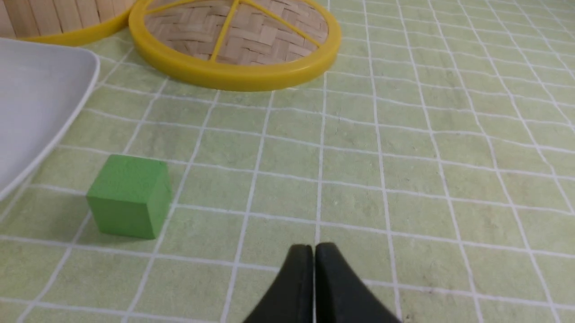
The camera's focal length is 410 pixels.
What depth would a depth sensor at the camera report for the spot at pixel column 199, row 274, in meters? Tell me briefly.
Along the camera's viewing axis, the spot at pixel column 199, row 274 is 0.239 metres out.

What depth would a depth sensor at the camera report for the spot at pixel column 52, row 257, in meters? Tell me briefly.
Along the camera's viewing axis, the spot at pixel column 52, row 257 is 0.240 metres out.

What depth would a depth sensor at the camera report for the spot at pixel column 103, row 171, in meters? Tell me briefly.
Along the camera's viewing axis, the spot at pixel column 103, row 171 is 0.244 metres out.

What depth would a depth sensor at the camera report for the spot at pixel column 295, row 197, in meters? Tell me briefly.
Along the camera's viewing axis, the spot at pixel column 295, row 197 is 0.291 metres out.

